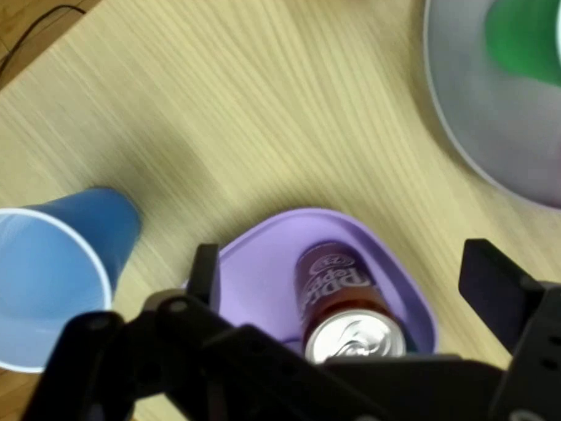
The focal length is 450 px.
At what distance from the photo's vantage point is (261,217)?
0.341 meters

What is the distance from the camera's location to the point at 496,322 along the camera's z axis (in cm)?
14.1

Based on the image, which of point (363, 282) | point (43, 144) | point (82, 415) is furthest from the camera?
point (43, 144)

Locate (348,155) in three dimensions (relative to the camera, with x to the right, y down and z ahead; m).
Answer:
(0.049, -0.040, 0.328)

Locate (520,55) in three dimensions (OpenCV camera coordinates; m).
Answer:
(0.131, -0.085, 0.254)

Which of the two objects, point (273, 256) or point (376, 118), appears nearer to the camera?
point (376, 118)

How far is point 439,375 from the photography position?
90 mm

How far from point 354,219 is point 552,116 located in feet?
0.502

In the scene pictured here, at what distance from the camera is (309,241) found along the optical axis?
1.125ft

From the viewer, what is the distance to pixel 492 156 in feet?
1.059

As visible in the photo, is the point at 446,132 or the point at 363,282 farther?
the point at 446,132

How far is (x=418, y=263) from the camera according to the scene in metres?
0.354

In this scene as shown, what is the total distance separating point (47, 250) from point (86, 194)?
0.048 meters

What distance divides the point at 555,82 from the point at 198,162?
220 millimetres

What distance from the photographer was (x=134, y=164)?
326 mm

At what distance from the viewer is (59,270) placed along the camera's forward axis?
0.305 metres

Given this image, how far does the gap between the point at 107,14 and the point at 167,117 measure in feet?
0.252

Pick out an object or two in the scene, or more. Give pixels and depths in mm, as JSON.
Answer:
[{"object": "Dr Pepper can", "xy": [336, 288], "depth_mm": 266}]
